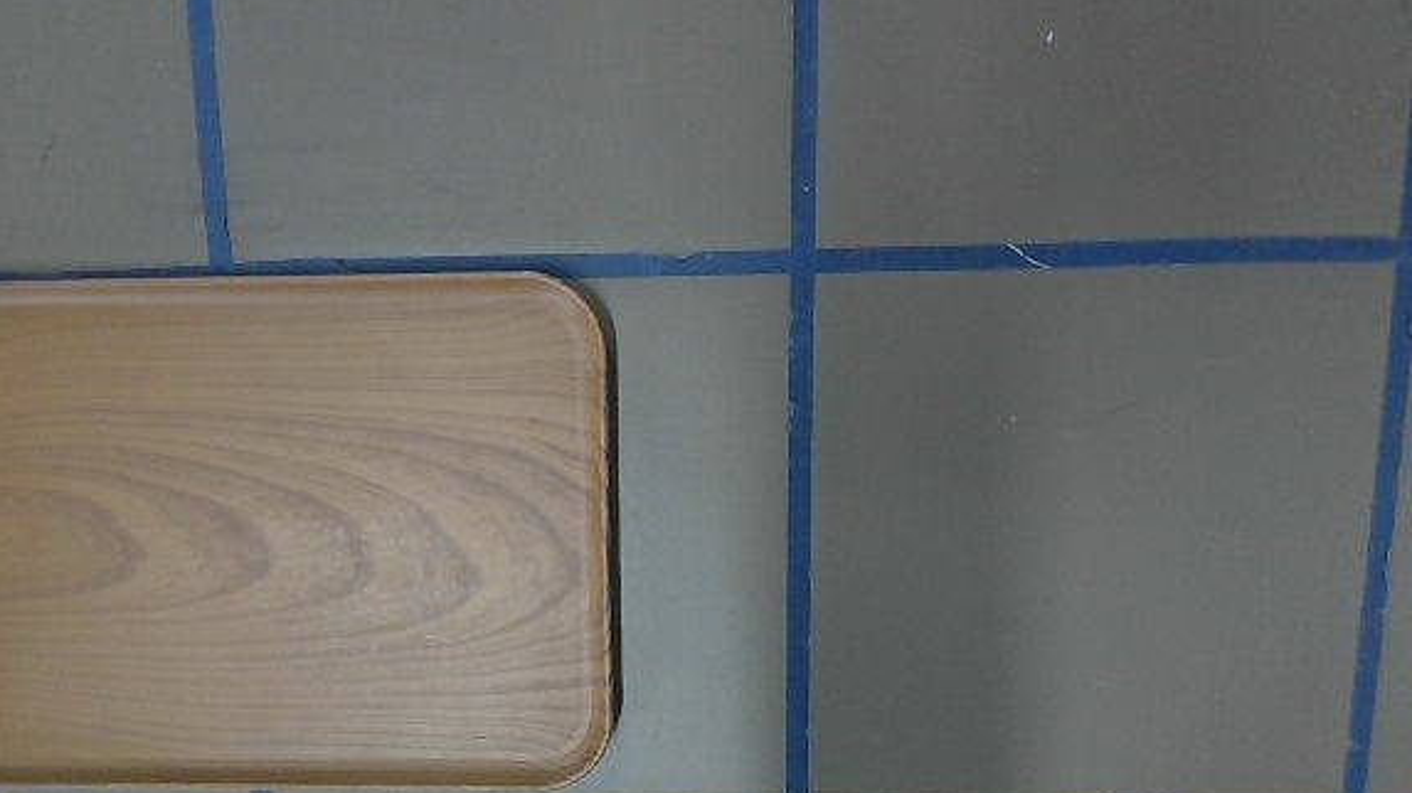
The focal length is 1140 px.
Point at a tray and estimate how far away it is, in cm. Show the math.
Position in the image: (257, 535)
Endpoints: (245, 279), (250, 784)
Size in pixels = sqrt((250 - 245)^2 + (784 - 279)^2) = 505 px
True size: about 22.6 cm
Depth = focal length * true size / size in pixels = 1140 * 22.6 / 505 = 51.0 cm
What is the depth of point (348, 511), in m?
0.50
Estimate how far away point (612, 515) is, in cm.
49.3
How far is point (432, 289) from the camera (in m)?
0.48
